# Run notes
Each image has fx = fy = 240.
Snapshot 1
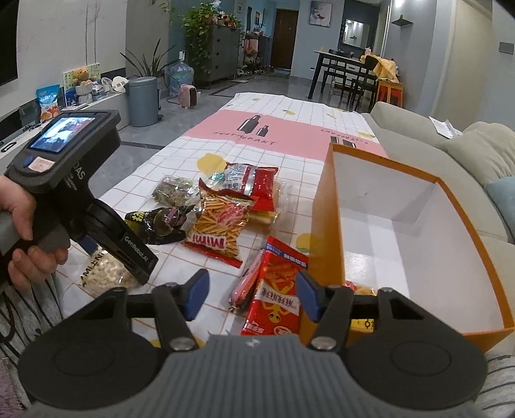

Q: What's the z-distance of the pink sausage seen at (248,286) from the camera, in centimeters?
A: 24.6 centimetres
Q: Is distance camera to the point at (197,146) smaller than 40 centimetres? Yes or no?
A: no
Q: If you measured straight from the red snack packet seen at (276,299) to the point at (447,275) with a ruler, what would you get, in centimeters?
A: 25.2 centimetres
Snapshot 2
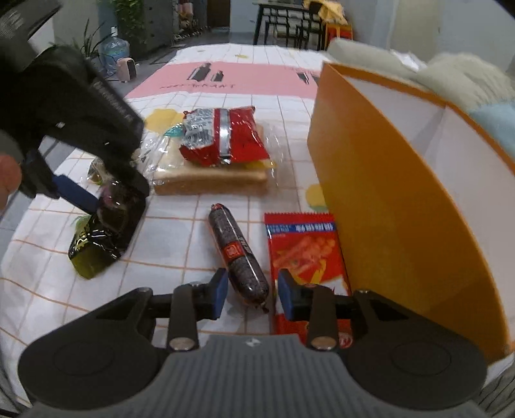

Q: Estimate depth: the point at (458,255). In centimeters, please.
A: 7.2 centimetres
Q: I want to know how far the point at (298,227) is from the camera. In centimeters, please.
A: 18.4 centimetres
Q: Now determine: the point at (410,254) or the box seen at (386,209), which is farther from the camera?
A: the box seen at (386,209)
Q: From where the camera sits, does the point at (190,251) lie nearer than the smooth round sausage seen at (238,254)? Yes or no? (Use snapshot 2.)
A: no
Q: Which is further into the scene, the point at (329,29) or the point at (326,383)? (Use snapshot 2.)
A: the point at (329,29)
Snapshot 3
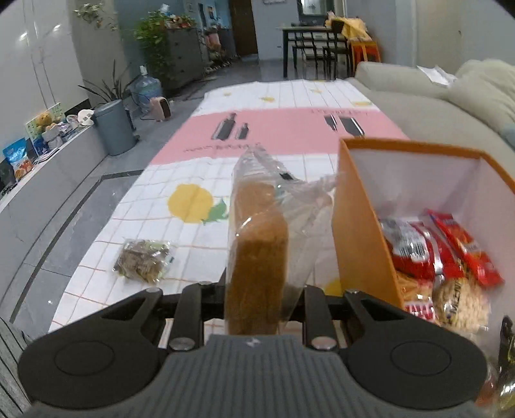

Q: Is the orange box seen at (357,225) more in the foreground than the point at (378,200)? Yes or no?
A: yes
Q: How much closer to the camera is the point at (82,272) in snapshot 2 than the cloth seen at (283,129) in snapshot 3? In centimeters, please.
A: 36.7 centimetres
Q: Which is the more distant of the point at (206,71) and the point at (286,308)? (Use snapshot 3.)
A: the point at (206,71)
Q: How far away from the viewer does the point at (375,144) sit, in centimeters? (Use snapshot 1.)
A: 71.1 centimetres
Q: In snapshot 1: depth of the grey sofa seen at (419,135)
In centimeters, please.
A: 93.6 centimetres
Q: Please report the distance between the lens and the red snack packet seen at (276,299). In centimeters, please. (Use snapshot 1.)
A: 24.3 centimetres
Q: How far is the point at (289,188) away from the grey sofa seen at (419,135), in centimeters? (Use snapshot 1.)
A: 96.6 centimetres
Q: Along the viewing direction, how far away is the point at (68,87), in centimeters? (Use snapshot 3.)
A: 129.9 centimetres
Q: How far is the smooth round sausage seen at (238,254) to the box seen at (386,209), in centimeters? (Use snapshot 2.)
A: 9.5 centimetres
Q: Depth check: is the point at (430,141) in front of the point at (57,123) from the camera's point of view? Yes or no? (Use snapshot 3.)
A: yes
